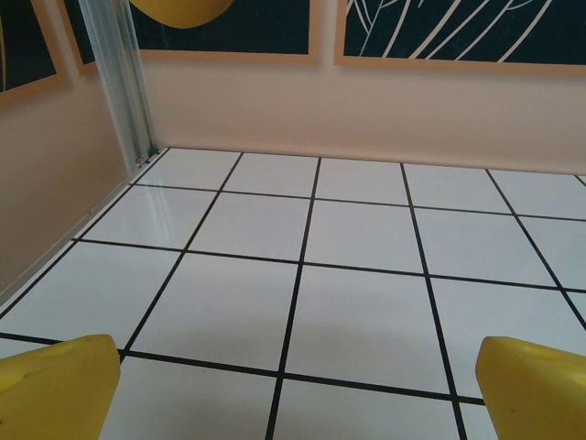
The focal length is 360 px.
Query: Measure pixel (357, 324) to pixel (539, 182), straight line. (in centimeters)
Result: 30.6
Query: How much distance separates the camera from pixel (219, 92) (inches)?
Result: 18.5
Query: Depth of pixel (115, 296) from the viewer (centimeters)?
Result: 26.4
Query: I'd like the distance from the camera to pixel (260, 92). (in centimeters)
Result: 46.2
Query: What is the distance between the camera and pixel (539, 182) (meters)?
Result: 0.404
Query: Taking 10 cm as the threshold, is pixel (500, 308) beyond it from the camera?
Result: Yes.
